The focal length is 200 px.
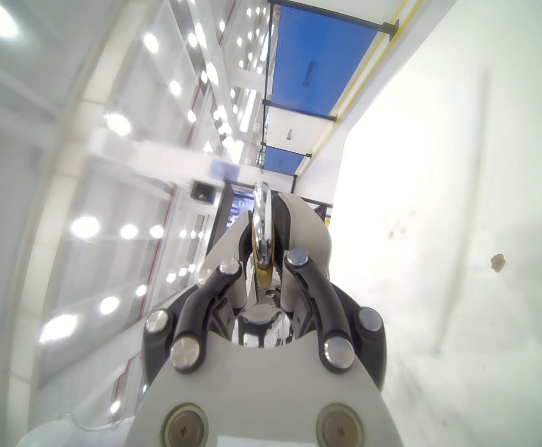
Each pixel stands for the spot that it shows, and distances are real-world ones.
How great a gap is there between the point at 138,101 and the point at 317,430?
12.239ft

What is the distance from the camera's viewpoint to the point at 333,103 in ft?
9.188

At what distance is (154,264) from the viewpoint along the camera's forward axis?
14.029ft

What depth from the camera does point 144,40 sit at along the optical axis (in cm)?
255.9

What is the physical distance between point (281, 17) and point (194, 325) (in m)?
2.675

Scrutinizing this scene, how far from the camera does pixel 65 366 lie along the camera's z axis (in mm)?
2607

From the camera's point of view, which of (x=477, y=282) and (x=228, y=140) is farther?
(x=228, y=140)

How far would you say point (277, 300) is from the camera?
218 millimetres

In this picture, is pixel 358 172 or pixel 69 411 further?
pixel 69 411

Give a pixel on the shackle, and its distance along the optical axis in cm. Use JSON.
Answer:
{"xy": [262, 204], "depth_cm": 10.7}

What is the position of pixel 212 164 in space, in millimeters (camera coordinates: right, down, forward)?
(-1000, -934, 3621)

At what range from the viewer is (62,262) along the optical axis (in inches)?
92.23

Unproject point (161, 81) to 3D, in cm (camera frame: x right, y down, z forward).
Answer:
(-169.1, -215.0, 309.4)

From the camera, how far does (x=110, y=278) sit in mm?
3218

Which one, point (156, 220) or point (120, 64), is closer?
point (120, 64)

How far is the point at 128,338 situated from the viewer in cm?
373.2

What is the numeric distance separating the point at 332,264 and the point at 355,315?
0.448m

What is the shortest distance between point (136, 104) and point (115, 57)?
667 mm
